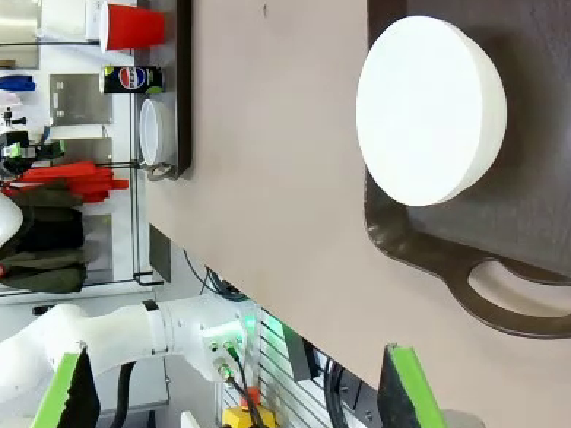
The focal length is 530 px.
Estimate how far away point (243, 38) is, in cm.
64.0
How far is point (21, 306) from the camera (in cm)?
414.5
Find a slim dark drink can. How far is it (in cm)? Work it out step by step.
Location: (116, 81)
Opposite edges: (100, 79), (162, 79)
Size in the image = 162 - 100 = 62 px
Actual size ≈ 11.7 cm
Depth = focal length * actual size / size in the image = 530 * 11.7 / 62 = 100.0 cm
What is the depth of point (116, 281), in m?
4.496
